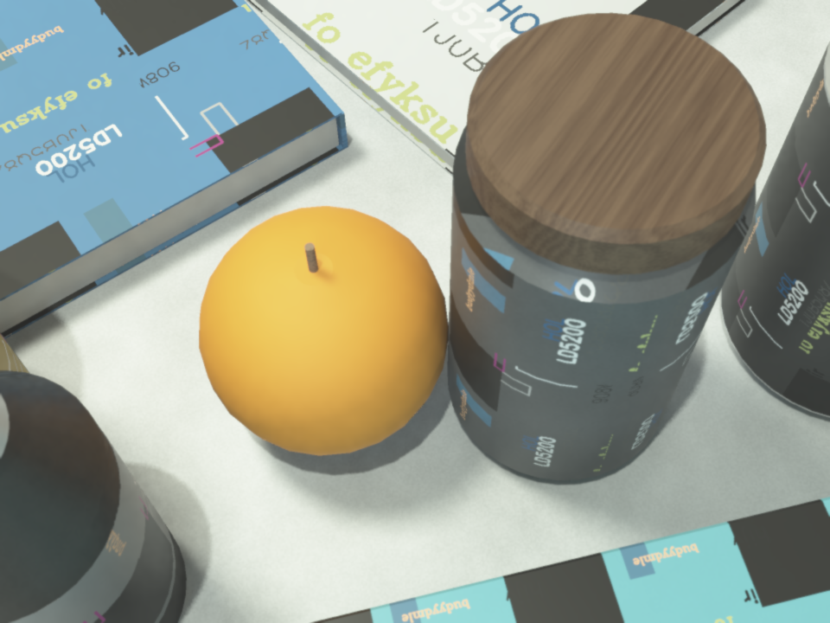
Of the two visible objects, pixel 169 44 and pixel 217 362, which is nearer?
pixel 217 362

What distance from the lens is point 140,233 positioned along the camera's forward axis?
1.111 ft

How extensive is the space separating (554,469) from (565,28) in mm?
125

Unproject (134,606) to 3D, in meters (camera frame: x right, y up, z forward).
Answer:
(-0.068, -0.071, 0.253)

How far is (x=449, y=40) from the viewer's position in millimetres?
380

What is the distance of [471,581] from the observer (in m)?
0.292

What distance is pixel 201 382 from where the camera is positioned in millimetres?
324

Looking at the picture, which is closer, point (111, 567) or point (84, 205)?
point (111, 567)

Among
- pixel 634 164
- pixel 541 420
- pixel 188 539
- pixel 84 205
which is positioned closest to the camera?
pixel 634 164

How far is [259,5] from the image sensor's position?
1.325 feet

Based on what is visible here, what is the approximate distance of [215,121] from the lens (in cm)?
35.2

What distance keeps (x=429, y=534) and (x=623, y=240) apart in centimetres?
13.1

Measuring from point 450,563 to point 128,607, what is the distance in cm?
9.0

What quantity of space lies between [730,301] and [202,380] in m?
0.164

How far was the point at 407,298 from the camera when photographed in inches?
10.74

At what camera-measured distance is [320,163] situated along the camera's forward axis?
1.202ft

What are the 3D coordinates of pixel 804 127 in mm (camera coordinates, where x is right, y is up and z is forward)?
(95, 45, 256)
